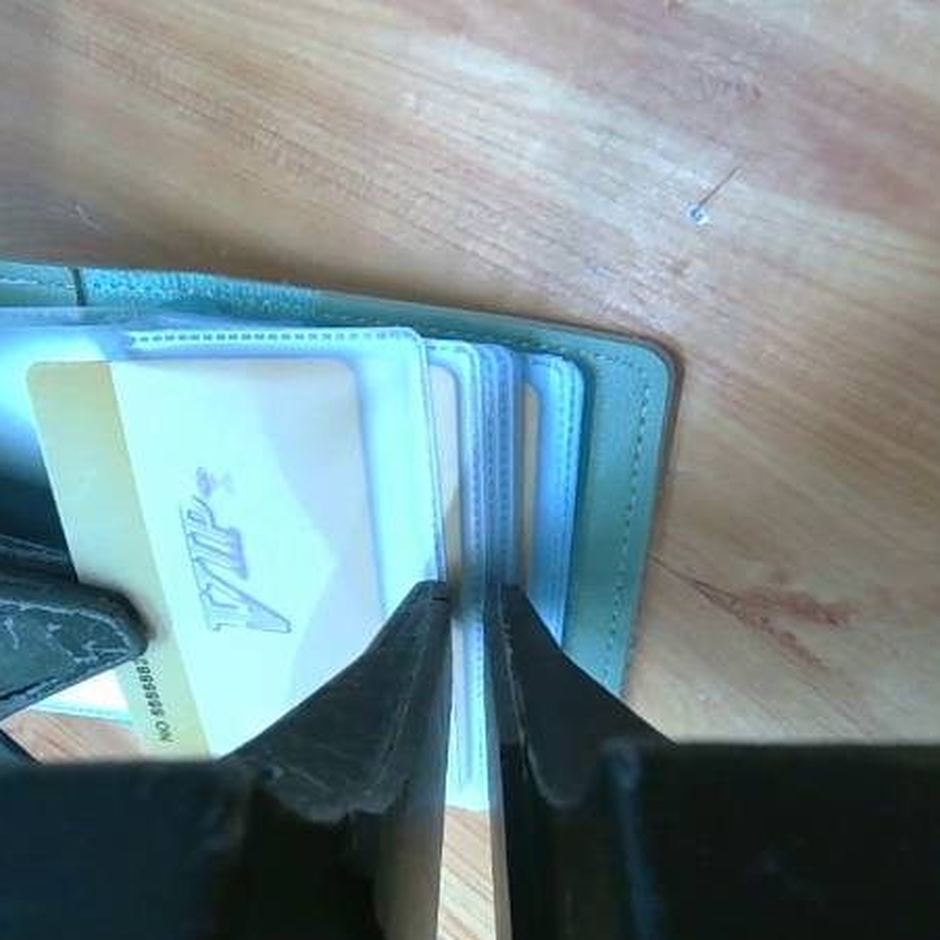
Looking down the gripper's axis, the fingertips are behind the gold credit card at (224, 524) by 1.1cm.
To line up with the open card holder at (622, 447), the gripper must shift right.
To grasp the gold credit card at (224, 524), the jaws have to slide left.
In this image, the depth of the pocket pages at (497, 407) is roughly 13.4cm.
